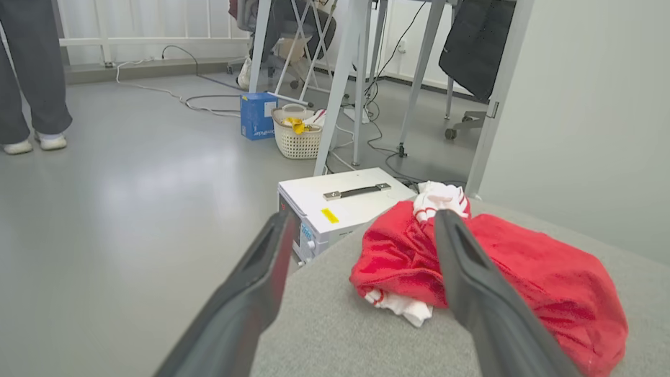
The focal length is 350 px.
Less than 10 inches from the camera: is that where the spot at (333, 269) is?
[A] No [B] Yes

[A] No

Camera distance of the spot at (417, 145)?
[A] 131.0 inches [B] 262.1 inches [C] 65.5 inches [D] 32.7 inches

[C] 65.5 inches

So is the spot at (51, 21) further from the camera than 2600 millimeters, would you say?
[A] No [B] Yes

[A] No

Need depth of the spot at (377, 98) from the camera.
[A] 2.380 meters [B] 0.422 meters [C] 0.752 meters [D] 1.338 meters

[A] 2.380 meters

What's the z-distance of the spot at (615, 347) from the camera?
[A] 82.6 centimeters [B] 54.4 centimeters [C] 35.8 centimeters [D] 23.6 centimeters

[D] 23.6 centimeters

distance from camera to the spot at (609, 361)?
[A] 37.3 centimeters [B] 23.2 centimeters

[B] 23.2 centimeters

